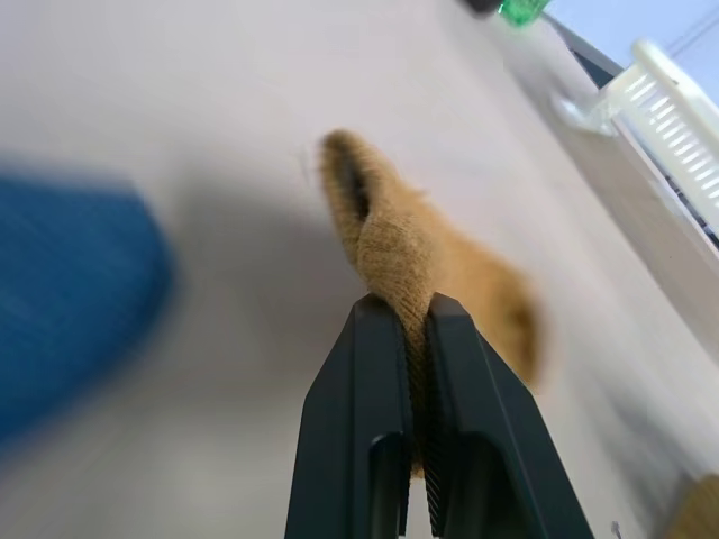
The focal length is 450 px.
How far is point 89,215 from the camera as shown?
99 millimetres

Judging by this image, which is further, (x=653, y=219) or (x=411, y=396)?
(x=653, y=219)

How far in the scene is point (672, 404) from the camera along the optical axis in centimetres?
26.1

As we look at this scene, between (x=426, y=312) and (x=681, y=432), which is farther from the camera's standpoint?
(x=681, y=432)

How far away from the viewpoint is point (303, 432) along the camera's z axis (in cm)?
6.2

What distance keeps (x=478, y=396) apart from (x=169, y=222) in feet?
0.313

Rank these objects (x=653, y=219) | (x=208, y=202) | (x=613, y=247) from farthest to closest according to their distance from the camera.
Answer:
(x=653, y=219) > (x=613, y=247) > (x=208, y=202)

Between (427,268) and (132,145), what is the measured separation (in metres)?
0.096

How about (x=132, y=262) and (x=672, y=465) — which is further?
(x=672, y=465)

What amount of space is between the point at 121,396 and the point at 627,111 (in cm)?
48.2

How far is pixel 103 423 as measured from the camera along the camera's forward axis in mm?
91

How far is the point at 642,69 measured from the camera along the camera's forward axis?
38.7cm

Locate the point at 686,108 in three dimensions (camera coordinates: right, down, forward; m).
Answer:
(0.272, -0.135, 0.364)

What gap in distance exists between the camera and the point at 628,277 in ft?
1.070

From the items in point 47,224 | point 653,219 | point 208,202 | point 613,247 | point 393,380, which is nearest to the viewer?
point 393,380

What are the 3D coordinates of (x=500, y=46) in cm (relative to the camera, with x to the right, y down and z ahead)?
(13.6, -21.7, 42.5)

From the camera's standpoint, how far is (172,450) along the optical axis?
0.095m

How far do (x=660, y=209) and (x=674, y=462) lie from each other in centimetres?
35.8

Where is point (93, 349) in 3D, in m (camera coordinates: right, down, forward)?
(-0.057, 0.017, 0.094)

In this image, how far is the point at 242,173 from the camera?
0.146 meters

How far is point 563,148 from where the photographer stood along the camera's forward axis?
1.260 feet
